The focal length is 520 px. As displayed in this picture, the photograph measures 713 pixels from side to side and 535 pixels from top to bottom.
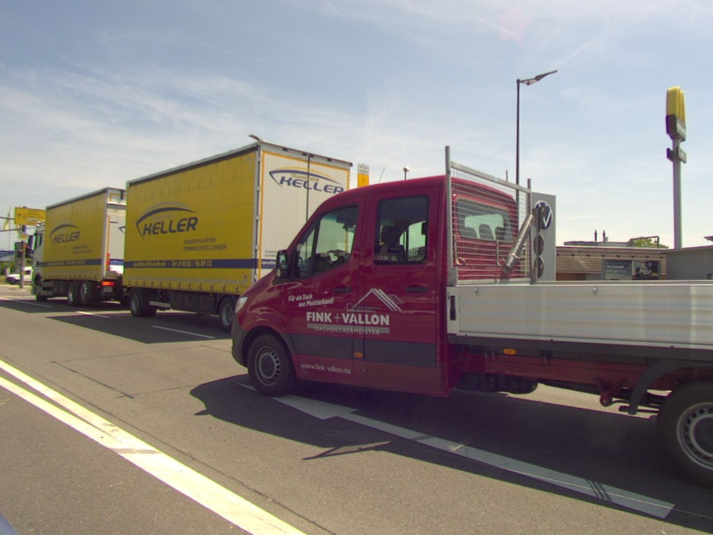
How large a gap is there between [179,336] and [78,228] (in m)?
11.1

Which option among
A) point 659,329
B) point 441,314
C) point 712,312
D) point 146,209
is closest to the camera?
point 712,312

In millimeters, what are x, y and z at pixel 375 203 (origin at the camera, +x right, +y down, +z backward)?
(200, -611, -5135)

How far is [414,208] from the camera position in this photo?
4797mm

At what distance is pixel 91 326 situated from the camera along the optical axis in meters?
13.9

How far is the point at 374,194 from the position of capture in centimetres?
515

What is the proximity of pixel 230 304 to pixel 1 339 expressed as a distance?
448cm

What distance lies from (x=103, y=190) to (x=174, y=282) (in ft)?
21.5

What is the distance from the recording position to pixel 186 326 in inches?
539

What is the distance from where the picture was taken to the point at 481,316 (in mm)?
4259

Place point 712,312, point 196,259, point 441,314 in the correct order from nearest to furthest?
1. point 712,312
2. point 441,314
3. point 196,259

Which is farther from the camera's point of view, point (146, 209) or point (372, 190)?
point (146, 209)

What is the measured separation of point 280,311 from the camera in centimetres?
581

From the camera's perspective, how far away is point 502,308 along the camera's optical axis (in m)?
4.10

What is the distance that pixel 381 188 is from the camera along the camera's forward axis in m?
5.10

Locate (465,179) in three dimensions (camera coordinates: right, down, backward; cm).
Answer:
(96, -75, -451)

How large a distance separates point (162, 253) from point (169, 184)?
1.80 meters

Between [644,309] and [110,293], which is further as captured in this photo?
[110,293]

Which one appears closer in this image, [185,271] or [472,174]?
[472,174]

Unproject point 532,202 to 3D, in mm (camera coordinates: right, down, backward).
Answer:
(1676, -600, -4835)

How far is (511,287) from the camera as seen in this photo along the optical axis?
439 centimetres

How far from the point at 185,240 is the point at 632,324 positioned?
38.6 ft

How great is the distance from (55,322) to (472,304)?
13706mm
